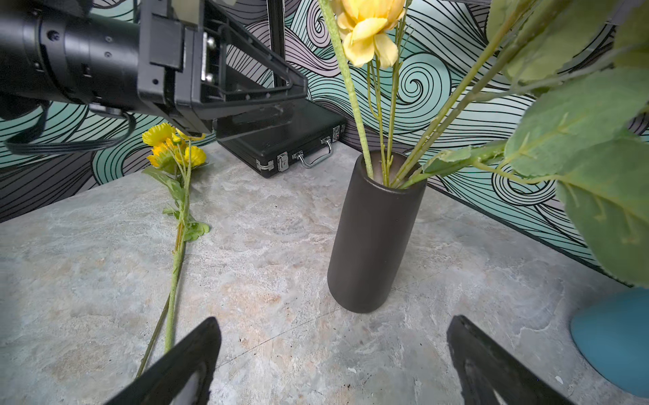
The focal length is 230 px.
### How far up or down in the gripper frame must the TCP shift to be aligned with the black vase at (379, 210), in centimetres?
For the arm to point straight at the black vase at (379, 210), its up/down shift in the end effector's frame is 2.2 cm down.

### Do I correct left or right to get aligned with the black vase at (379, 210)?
In the photo, the black vase at (379, 210) is found to the right of the gripper.

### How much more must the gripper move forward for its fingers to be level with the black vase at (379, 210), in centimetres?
Projected onto the approach axis, the distance from the fingertips to the black vase at (379, 210) comes to 13.7 cm.

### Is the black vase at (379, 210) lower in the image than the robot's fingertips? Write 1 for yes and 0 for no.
0.

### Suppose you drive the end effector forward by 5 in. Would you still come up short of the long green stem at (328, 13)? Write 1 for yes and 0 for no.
1

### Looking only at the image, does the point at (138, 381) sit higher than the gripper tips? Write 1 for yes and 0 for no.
0.

